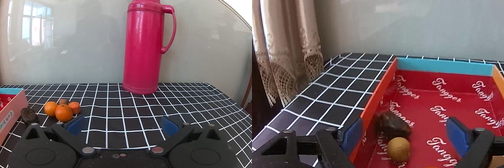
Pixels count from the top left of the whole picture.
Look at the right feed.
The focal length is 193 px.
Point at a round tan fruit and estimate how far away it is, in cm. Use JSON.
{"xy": [399, 150], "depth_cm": 18.0}
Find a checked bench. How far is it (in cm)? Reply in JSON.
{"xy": [343, 86], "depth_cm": 35.1}
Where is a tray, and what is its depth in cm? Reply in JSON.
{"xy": [445, 66], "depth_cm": 31.2}
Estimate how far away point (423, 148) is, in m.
0.21
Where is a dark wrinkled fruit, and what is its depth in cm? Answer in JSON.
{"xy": [394, 125], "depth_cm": 20.6}
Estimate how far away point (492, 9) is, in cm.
44.2
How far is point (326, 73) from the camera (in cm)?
39.9
